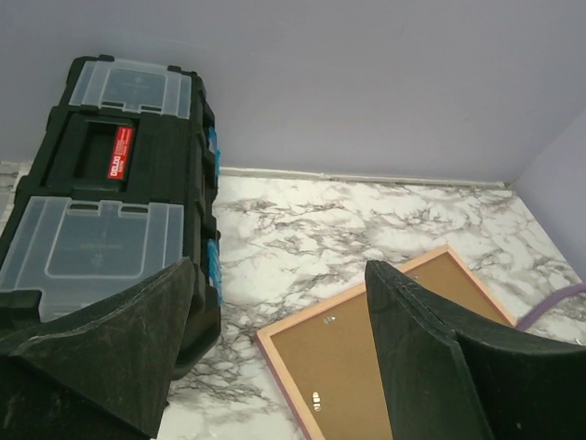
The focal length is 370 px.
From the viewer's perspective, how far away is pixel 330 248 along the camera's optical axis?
2.193ft

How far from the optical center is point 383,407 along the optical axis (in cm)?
49.5

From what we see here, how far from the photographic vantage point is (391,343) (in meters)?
0.11

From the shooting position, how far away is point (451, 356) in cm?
6.9

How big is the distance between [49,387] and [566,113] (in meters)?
1.03

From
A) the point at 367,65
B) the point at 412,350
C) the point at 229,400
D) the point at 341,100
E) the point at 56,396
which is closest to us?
the point at 56,396

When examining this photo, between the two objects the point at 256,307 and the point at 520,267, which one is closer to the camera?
the point at 256,307

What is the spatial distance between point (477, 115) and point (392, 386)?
787mm

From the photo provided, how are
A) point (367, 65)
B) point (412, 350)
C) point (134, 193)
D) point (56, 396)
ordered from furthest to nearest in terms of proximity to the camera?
point (367, 65), point (134, 193), point (412, 350), point (56, 396)

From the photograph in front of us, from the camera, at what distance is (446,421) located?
0.07 meters

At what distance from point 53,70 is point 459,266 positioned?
756mm

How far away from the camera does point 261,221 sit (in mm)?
670

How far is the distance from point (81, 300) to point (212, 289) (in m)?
0.13

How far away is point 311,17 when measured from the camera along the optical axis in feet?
1.75

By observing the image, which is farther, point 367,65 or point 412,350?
point 367,65

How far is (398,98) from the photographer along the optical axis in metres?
0.68

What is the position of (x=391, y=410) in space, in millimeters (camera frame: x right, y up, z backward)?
(31, -60, -113)

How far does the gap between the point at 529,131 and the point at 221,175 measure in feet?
2.32

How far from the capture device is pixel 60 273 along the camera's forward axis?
30.5 cm

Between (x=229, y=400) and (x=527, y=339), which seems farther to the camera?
(x=229, y=400)

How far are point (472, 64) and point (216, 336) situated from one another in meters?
0.63

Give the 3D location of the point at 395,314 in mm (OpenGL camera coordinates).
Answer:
(30, -28, -106)

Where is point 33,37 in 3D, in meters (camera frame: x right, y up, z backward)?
(-0.346, 0.244, -0.489)
